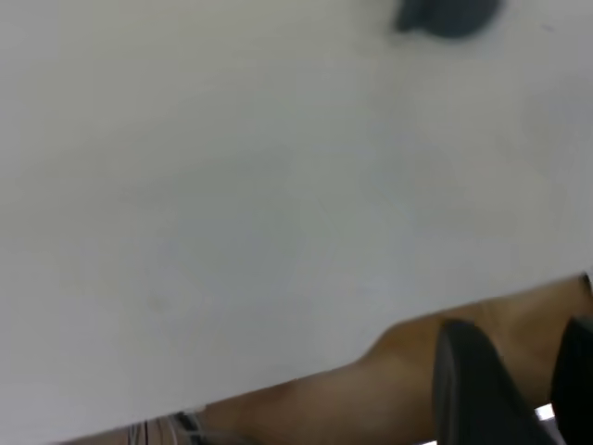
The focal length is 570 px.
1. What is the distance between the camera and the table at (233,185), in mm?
The table at (233,185) sits about 537 mm away.
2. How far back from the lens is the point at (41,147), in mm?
Depth: 546 mm.
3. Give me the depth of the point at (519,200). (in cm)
It's 53.4 cm away.
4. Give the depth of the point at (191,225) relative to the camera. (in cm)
Approximately 52.6 cm.
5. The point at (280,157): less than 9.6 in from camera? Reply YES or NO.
NO
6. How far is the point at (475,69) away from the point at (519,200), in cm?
Just about 14.2 cm.
